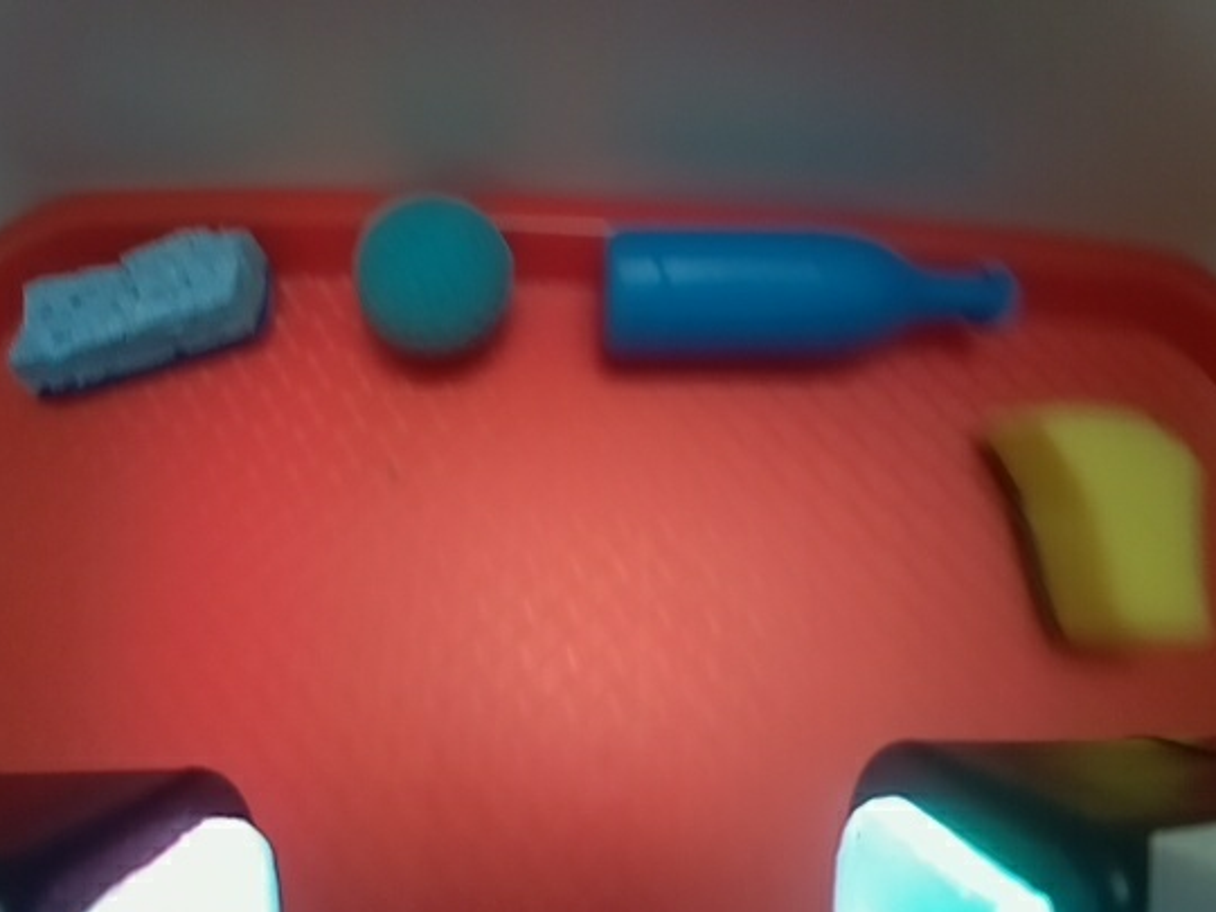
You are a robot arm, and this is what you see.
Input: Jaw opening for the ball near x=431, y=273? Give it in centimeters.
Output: Roughly 4.1 centimeters.
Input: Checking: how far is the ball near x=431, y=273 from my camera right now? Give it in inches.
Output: It's 7.6 inches away.
